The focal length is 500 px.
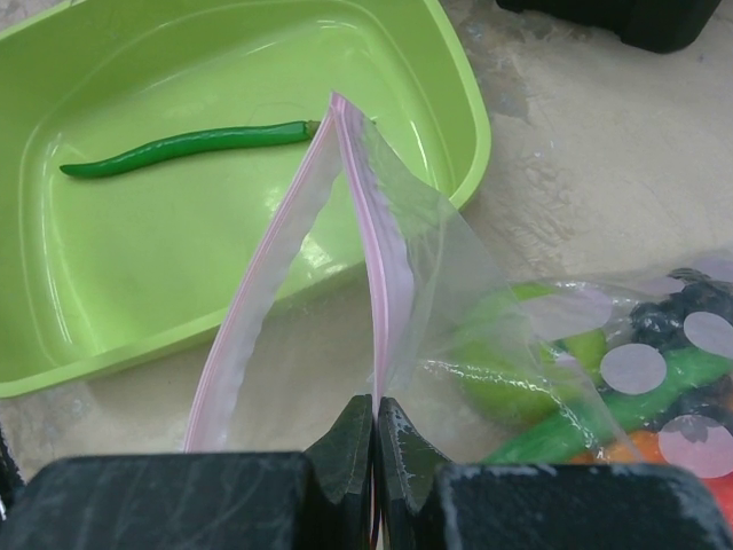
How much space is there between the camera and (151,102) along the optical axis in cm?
42.7

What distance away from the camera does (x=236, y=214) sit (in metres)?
0.38

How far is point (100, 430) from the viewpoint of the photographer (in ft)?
1.12

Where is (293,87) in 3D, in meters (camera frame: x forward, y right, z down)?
(0.407, -0.059, -0.152)

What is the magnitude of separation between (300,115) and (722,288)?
0.31 m

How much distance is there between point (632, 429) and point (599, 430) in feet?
0.04

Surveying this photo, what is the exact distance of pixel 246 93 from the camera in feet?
1.35

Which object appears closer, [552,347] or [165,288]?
[552,347]

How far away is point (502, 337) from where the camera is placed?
0.757ft

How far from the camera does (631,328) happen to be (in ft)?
0.74

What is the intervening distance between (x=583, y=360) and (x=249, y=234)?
0.807 feet

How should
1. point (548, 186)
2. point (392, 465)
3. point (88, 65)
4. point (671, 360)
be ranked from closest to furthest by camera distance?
1. point (392, 465)
2. point (671, 360)
3. point (548, 186)
4. point (88, 65)

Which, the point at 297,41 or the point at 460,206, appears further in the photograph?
the point at 297,41

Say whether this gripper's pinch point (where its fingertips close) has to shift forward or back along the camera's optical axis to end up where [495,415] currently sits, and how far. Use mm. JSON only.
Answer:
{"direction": "forward", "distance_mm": 91}

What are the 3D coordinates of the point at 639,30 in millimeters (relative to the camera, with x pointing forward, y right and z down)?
(348, 196, -175)

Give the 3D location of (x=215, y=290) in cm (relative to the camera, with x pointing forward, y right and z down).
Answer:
(35.8, -10.7, 1.1)

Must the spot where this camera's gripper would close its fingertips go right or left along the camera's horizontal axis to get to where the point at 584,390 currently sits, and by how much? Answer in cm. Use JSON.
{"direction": "right", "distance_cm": 9.3}

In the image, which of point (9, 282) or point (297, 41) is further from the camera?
point (297, 41)

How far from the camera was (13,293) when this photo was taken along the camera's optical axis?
35.9cm

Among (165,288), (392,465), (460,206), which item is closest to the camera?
(392,465)

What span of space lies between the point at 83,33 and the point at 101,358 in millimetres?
266

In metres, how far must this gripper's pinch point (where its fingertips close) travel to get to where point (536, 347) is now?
0.11

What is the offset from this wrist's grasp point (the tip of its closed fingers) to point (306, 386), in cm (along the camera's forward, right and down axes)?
(18.2, -4.2, 3.5)

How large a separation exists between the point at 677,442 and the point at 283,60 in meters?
0.39

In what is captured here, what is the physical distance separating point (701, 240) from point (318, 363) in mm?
262

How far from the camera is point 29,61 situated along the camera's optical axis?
1.267ft

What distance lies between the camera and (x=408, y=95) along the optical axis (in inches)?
15.04
